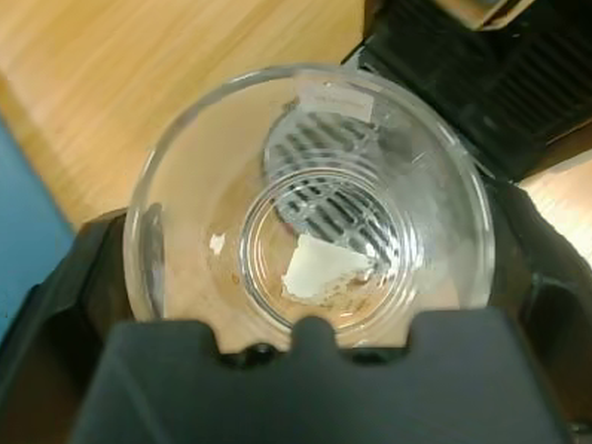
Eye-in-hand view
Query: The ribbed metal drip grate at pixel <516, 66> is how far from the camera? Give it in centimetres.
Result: 11.6 centimetres
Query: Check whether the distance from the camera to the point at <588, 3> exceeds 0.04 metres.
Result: yes
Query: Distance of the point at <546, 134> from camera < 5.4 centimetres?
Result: no
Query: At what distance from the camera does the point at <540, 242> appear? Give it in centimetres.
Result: 8.8 centimetres
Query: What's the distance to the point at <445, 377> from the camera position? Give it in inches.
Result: 1.9 inches
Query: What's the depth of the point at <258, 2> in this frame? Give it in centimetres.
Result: 21.3 centimetres
